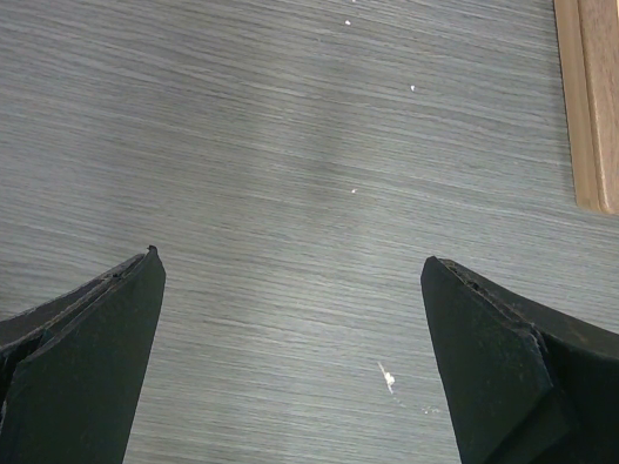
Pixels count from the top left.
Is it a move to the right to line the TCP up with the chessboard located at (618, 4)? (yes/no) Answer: yes
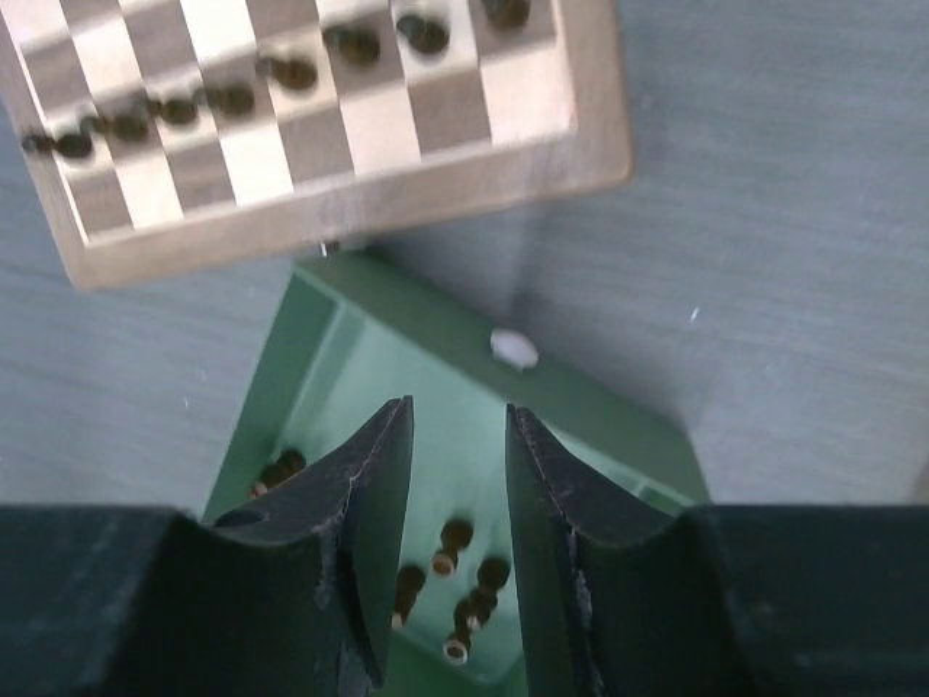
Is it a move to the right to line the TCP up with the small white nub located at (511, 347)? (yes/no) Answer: yes
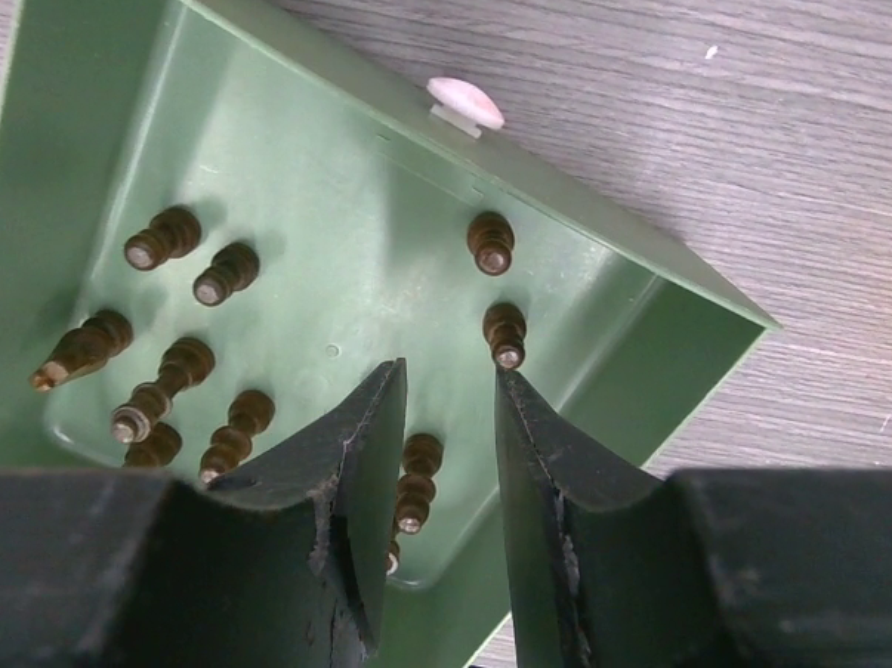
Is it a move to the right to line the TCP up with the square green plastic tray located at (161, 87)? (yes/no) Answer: no
